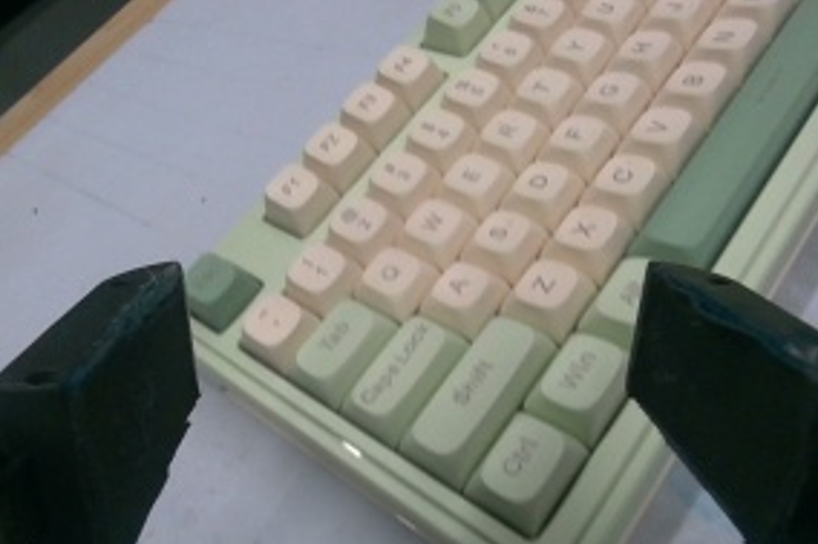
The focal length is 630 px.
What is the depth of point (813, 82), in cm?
16.0
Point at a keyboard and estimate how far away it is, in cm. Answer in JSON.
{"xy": [580, 136], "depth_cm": 17.0}
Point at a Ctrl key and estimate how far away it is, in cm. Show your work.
Pixel: (525, 473)
Edge pixels: (497, 517), (555, 430)
Apparent span = √((555 − 497)² + (517 − 430)²) = 105 px
Real span ≈ 2.2 cm
Depth = focal length × real span / apparent span = 630 × 2.2 / 105 = 13.2 cm
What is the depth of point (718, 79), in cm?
16.5
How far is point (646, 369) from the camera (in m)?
0.099
